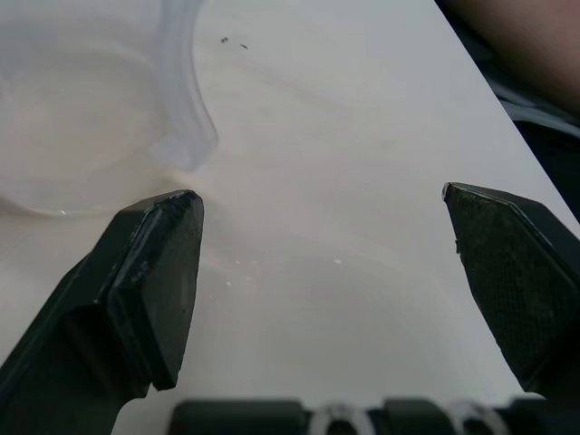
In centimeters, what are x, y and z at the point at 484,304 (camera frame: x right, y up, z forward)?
(4.3, -2.0, 7.9)

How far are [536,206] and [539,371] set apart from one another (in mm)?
31

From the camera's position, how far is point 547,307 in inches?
2.37

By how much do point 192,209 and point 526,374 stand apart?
0.078 metres

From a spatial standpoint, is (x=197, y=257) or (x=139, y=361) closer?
(x=139, y=361)

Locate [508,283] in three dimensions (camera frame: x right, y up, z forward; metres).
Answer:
(0.043, -0.014, 0.069)

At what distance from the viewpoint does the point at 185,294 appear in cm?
7.7

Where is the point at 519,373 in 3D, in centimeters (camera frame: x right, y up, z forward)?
(4.4, -3.0, 6.7)

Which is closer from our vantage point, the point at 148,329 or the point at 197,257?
the point at 148,329

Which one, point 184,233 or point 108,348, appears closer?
point 108,348

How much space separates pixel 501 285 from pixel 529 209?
0.053 ft

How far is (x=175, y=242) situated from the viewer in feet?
0.237

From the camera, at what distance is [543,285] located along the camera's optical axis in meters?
0.061

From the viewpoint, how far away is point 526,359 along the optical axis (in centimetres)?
6.5

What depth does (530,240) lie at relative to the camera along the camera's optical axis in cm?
6.3

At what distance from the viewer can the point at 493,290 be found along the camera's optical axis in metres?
0.075

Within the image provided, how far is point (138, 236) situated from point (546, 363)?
75 mm

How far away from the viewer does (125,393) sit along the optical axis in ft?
0.207

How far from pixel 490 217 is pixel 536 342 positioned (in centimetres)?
2.6

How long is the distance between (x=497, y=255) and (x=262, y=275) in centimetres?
8.2

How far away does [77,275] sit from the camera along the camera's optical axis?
5.7 centimetres
